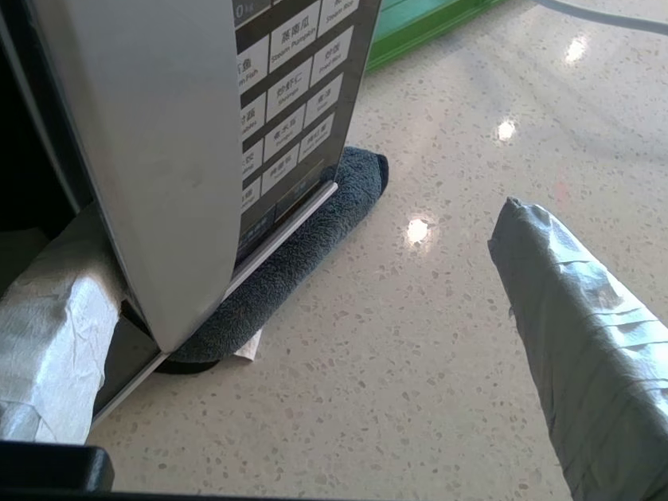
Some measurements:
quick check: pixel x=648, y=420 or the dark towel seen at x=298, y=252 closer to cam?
pixel x=648, y=420
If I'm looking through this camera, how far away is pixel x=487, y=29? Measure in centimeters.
40.9 centimeters
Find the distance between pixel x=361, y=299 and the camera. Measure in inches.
10.7 inches
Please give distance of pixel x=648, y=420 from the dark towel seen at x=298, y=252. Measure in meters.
0.187 meters
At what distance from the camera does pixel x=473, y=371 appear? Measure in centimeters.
26.3 centimeters
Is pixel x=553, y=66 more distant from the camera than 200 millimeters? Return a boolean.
true
